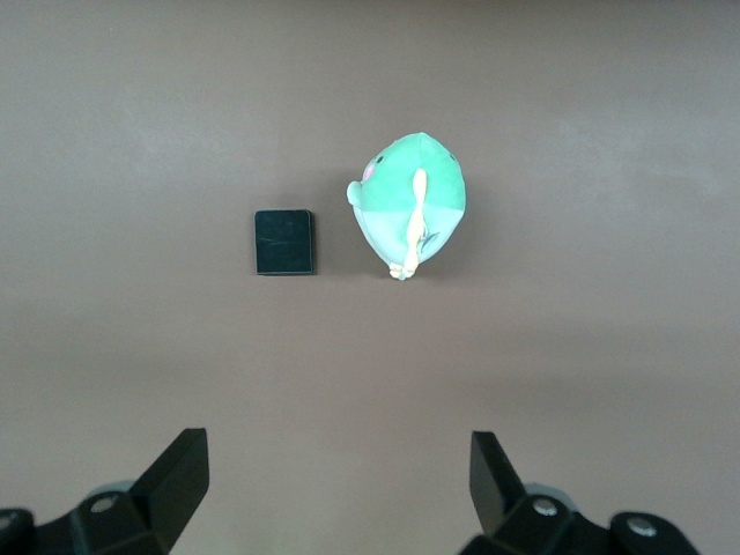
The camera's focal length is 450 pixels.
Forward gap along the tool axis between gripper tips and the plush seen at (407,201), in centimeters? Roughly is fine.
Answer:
about 25cm
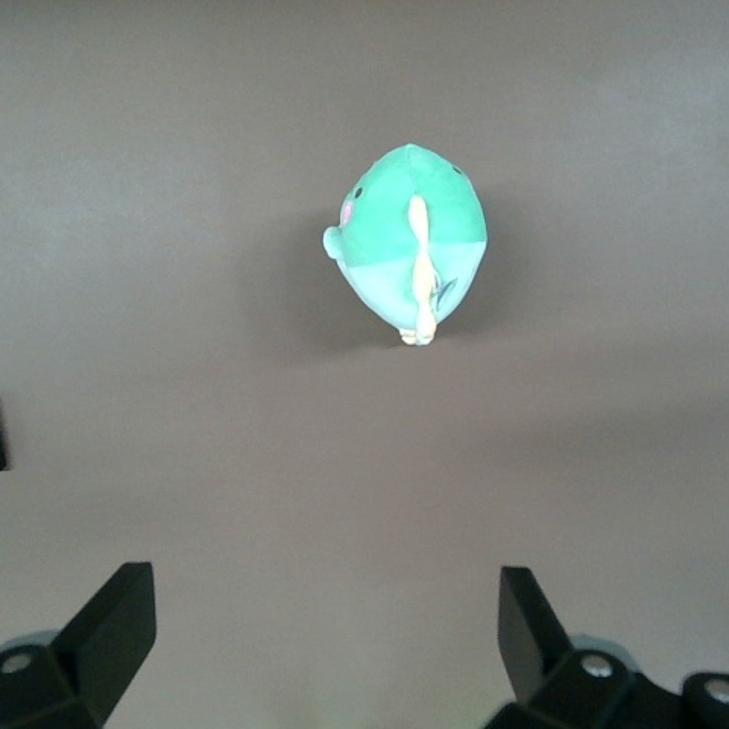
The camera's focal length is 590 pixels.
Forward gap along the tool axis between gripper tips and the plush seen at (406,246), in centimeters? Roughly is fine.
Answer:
about 23cm
